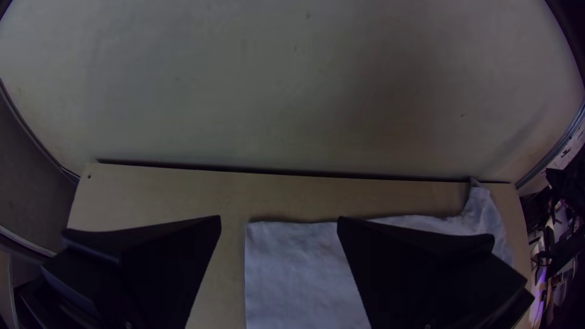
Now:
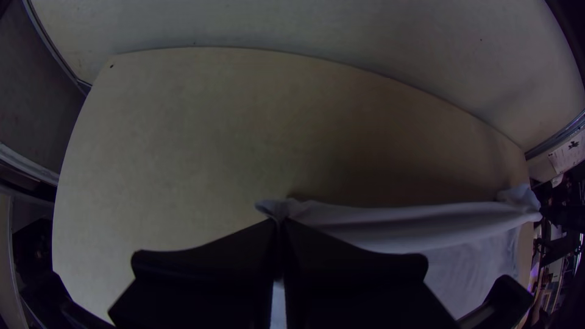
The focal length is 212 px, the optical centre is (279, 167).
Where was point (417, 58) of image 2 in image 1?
[389, 149]
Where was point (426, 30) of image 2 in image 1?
[398, 122]
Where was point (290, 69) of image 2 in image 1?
[252, 187]
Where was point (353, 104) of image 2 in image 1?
[316, 220]
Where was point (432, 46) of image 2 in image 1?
[406, 135]
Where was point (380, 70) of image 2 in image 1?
[350, 167]
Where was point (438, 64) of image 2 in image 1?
[413, 149]
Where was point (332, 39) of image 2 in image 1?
[294, 149]
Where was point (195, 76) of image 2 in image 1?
[163, 199]
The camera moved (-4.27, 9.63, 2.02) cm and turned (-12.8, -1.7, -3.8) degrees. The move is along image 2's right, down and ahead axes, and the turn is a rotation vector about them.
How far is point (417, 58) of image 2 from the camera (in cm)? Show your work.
Same point in image 1: (389, 149)
Lens distortion: too large to triangulate
Depth by eye: about 24.7 cm
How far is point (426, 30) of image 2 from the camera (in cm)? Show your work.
Same point in image 1: (398, 122)
Lens distortion: too large to triangulate
Depth by eye: about 19.4 cm
